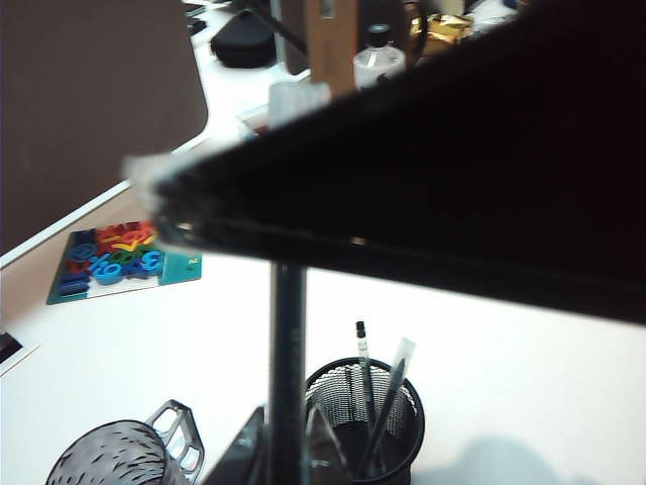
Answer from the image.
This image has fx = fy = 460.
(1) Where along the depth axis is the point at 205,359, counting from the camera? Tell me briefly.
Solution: The distance from the camera to the point at 205,359 is 470 millimetres.
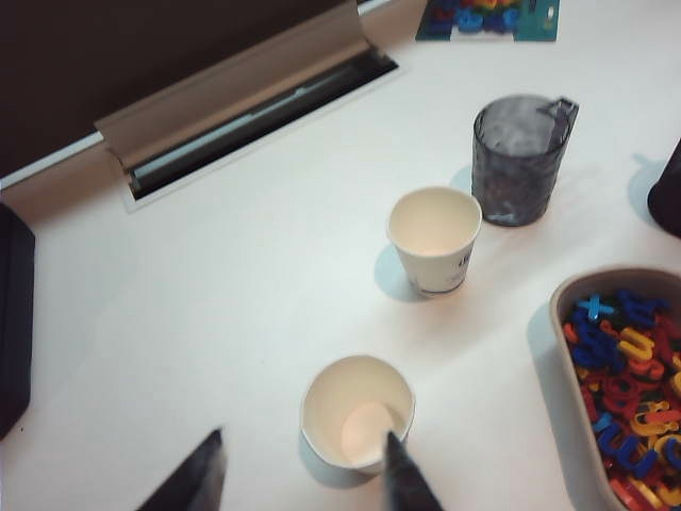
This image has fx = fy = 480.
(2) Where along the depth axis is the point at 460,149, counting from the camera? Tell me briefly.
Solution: The distance from the camera to the point at 460,149 is 534 millimetres.
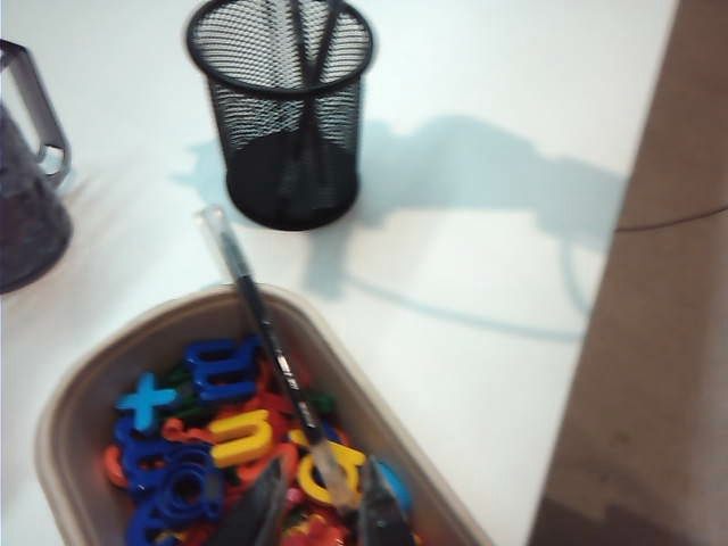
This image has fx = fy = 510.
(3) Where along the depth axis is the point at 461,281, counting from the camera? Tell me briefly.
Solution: The distance from the camera to the point at 461,281 is 294 millimetres.
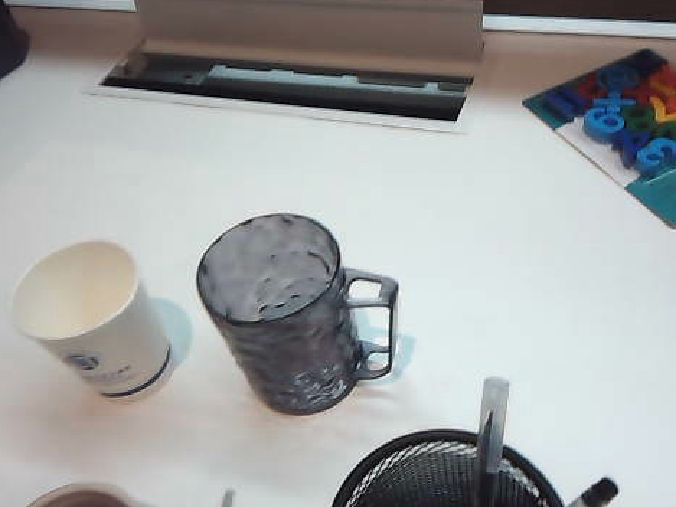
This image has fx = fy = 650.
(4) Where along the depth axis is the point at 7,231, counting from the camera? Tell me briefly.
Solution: The distance from the camera to the point at 7,231 is 550 millimetres.
